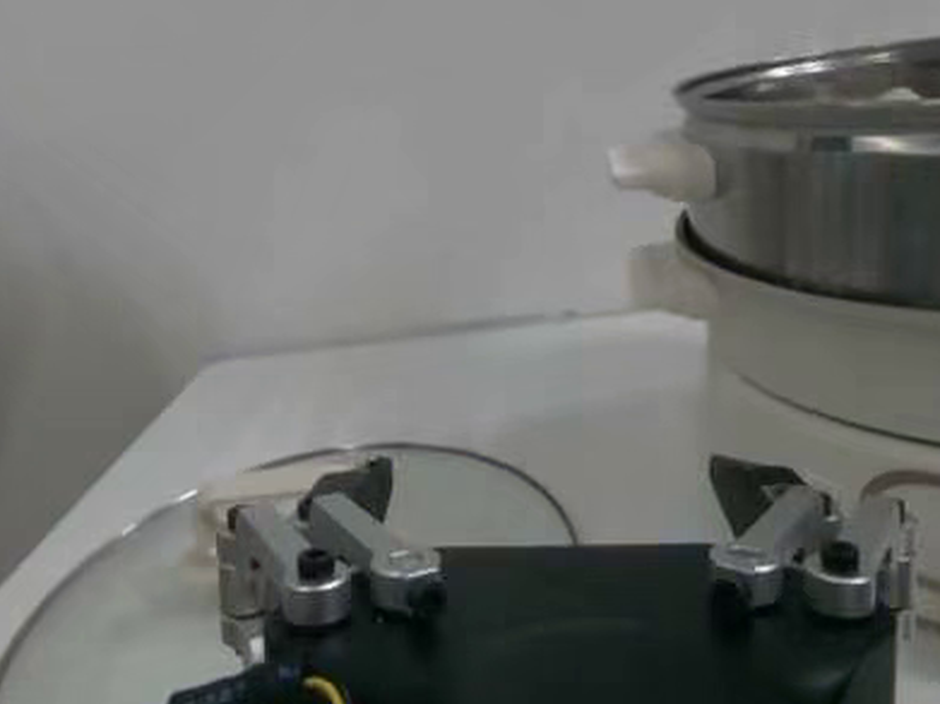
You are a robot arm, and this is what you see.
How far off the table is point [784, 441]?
74 millimetres
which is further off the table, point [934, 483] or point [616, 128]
point [616, 128]
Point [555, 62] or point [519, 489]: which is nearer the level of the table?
point [519, 489]
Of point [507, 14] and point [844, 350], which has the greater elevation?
point [507, 14]
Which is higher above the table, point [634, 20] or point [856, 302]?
point [634, 20]
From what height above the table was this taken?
265 millimetres
